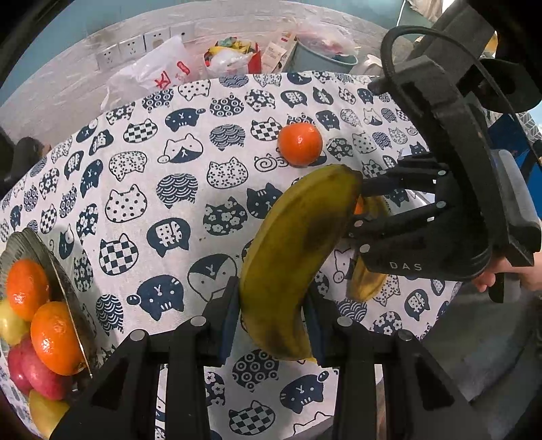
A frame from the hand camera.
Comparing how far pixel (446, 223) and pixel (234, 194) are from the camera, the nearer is pixel (446, 223).
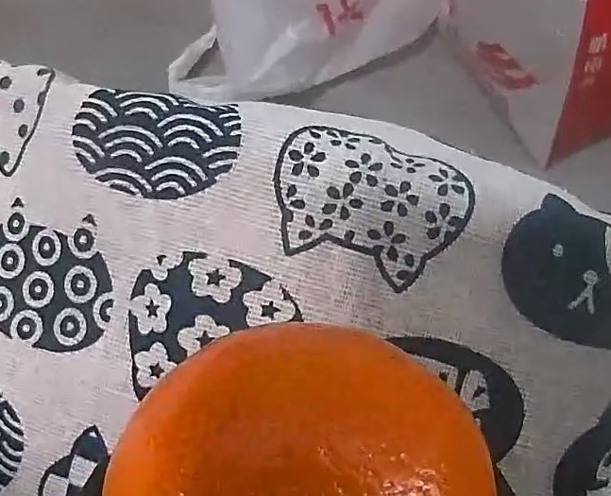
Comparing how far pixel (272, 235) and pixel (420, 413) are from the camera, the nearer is pixel (420, 413).
